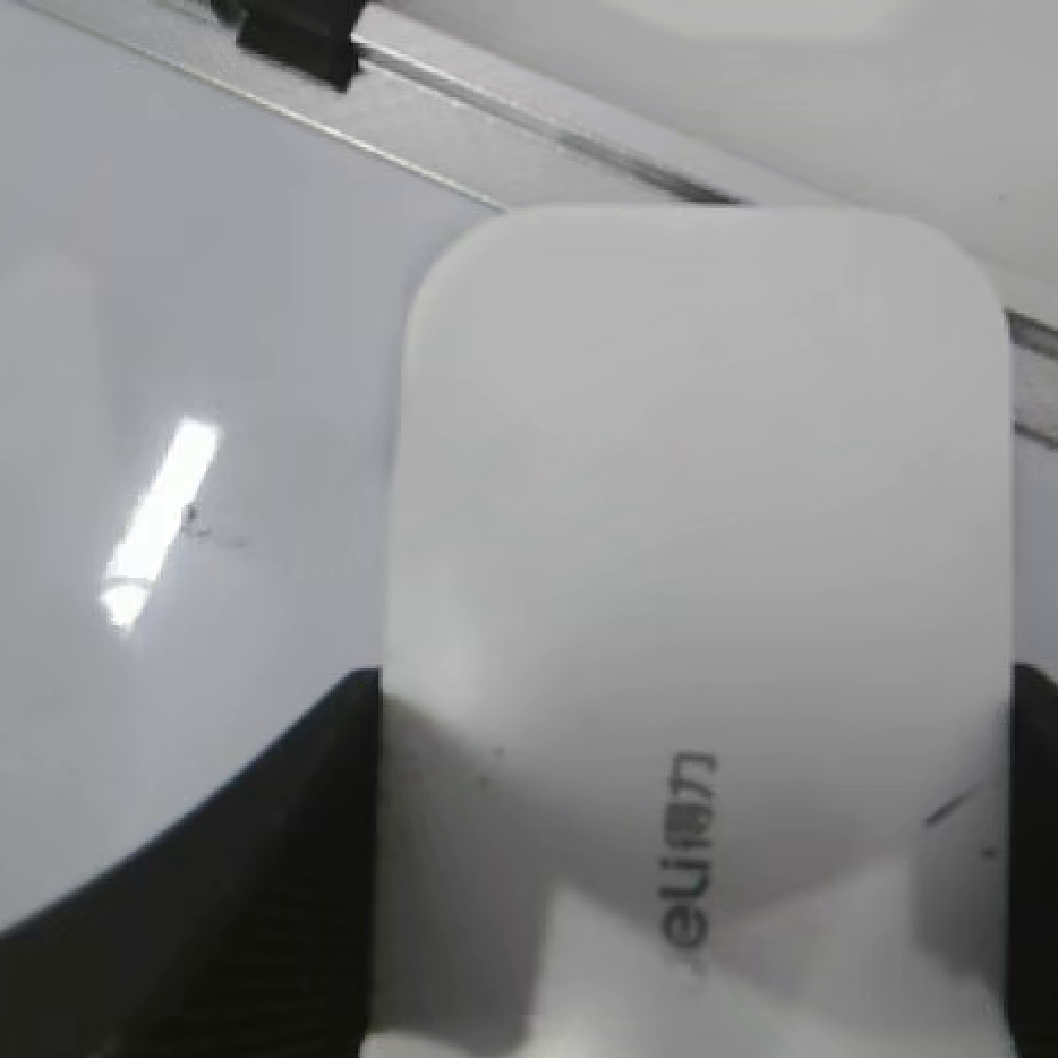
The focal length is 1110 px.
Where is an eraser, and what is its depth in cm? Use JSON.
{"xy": [703, 658], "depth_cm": 10.6}
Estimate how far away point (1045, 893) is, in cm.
9.6
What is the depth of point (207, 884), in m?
0.077
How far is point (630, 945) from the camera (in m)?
0.105
